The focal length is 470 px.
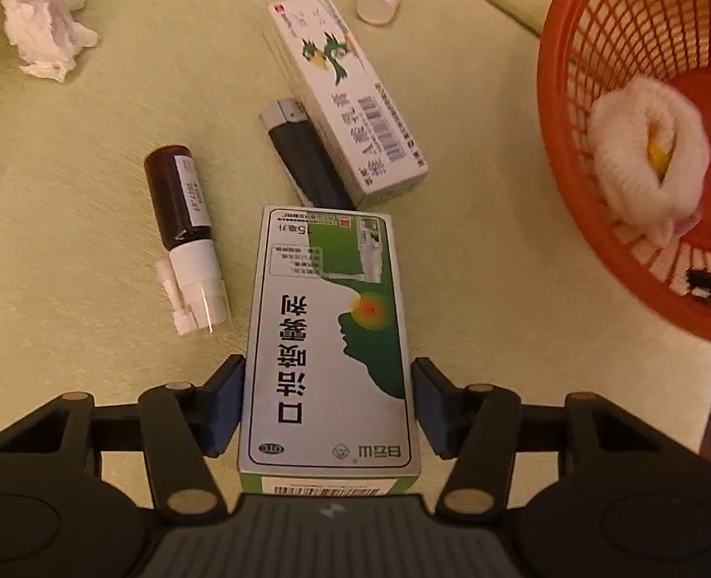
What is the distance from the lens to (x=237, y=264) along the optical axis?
0.708 ft

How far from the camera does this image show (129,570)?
0.153 feet

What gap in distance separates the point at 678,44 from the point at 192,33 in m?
0.322

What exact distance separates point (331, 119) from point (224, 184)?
0.061 m

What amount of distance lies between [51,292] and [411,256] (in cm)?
18.1

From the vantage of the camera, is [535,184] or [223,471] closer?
[223,471]

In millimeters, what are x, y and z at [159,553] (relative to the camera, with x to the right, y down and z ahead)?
(-25, 35, 50)

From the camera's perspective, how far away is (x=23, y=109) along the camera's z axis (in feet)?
0.657

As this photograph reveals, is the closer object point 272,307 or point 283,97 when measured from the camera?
point 272,307

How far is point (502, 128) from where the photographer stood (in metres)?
0.277

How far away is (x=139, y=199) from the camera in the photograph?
211 millimetres

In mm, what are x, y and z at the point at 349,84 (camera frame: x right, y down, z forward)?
(-3, -102, 221)

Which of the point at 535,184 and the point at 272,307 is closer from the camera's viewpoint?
the point at 272,307

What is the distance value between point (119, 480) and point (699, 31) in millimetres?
426

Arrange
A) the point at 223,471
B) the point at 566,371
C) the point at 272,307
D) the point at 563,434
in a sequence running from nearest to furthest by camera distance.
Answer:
the point at 563,434
the point at 272,307
the point at 223,471
the point at 566,371

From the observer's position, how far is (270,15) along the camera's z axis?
22.0cm

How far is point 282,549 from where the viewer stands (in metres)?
0.054

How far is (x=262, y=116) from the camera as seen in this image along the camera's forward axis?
0.762 ft

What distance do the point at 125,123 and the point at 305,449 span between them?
19.4 cm

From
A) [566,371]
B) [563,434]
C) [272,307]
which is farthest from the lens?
[566,371]

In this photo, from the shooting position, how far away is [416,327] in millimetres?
233

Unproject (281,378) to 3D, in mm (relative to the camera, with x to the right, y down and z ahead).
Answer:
(-21, 25, 129)

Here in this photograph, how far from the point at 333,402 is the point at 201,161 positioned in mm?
151
